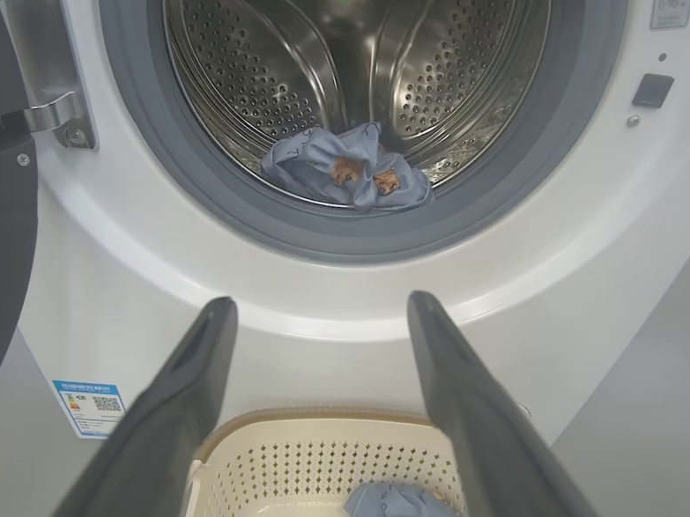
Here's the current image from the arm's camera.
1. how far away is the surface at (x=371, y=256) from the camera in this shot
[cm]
36.7 cm
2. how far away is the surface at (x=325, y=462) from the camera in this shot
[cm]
46.6 cm
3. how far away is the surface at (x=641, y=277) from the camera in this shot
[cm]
37.3 cm
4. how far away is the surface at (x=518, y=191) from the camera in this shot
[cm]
33.2 cm
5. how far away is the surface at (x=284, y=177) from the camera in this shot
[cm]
38.7 cm
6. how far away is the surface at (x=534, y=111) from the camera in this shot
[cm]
31.7 cm
